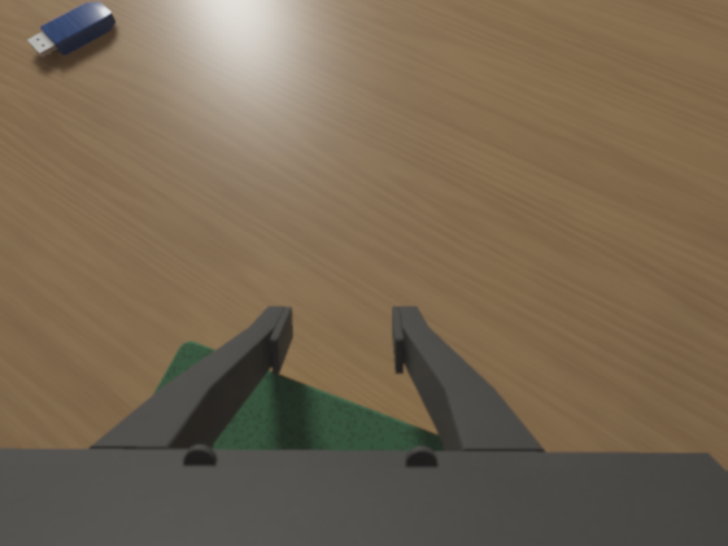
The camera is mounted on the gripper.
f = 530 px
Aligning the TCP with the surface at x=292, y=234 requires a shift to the left.
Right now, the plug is 22.7 cm from the gripper tips.
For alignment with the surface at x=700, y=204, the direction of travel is right.
